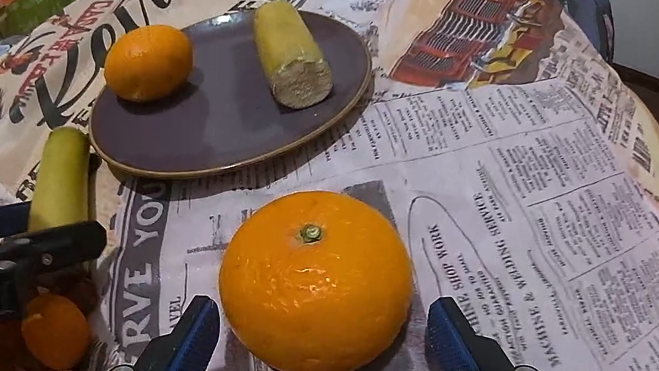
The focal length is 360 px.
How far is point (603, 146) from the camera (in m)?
0.18
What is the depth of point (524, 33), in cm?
25.9
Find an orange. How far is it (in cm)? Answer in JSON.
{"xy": [317, 271], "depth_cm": 10.1}
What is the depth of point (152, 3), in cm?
32.0
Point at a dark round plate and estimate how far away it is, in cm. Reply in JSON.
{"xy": [223, 122], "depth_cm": 20.5}
